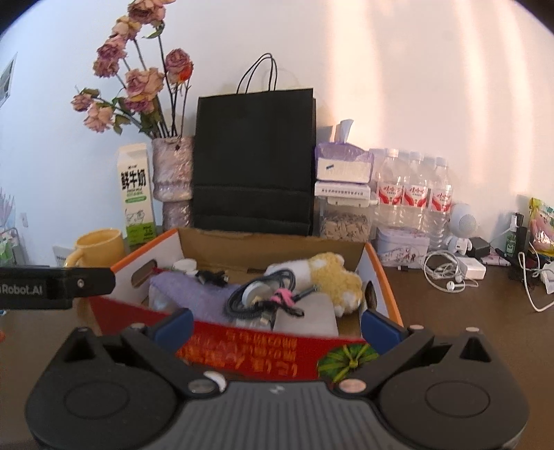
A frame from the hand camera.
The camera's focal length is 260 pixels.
Prompt: Which is more close to camera, the purple cloth near (194, 291) or the yellow mug near (99, 248)?
Response: The purple cloth.

Prompt: Work out how far point (115, 367) is from the camera's viewpoint.
Response: 2.2 inches.

Prompt: What's the camera's distance to point (99, 107)?
Response: 15.6 inches.

Prompt: please estimate depth for point (236, 66)
Response: 20.2 inches.

Prompt: If I'm looking through this camera, how far away is point (99, 153)?
Response: 27.2 inches.

Prompt: What is the direct line distance between the purple cloth near (194, 291) and the yellow mug near (99, 248)?
Response: 8.4 inches.

Prompt: What's the range from the camera to point (245, 123)?
Response: 18.3 inches.

Prompt: How far into the scene is point (350, 206), counting from the camera?
Response: 18.6 inches.

